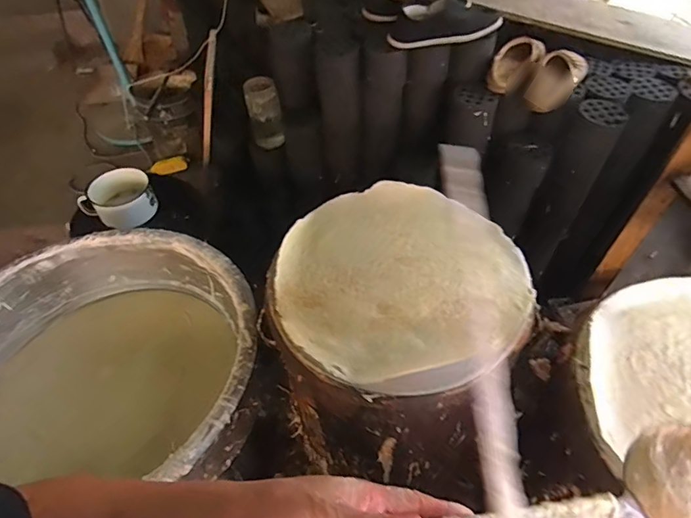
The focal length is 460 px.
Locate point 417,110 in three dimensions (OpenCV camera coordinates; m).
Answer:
(0.177, -0.367, 1.136)

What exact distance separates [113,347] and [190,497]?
77.4 centimetres

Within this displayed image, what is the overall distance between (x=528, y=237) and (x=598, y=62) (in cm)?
45.6

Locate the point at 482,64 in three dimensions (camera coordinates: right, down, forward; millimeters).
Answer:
(316, -448, 1063)

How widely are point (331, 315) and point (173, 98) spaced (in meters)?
1.711

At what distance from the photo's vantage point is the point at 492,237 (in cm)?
72.1

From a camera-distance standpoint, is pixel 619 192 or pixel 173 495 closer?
pixel 173 495

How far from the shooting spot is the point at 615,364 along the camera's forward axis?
1.826 ft

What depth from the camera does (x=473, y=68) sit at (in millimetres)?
1070

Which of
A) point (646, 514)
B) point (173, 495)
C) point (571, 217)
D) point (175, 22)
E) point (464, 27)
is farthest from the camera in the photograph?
point (175, 22)

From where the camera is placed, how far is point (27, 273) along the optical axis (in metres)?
0.910

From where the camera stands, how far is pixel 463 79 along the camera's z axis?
1084 mm

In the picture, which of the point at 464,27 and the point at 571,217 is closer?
the point at 464,27

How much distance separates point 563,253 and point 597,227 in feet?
0.374

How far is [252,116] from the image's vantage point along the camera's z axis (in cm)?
115.7

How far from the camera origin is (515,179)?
1.088m

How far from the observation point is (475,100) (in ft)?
3.378

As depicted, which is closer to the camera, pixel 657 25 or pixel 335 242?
pixel 335 242

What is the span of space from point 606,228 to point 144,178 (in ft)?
4.029

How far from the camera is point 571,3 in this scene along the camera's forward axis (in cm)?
117.9

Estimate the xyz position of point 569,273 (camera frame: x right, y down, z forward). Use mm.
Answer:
(662, 44, 1360)

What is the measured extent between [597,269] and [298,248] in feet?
3.359

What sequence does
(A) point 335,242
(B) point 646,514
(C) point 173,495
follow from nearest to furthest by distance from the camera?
(C) point 173,495, (B) point 646,514, (A) point 335,242
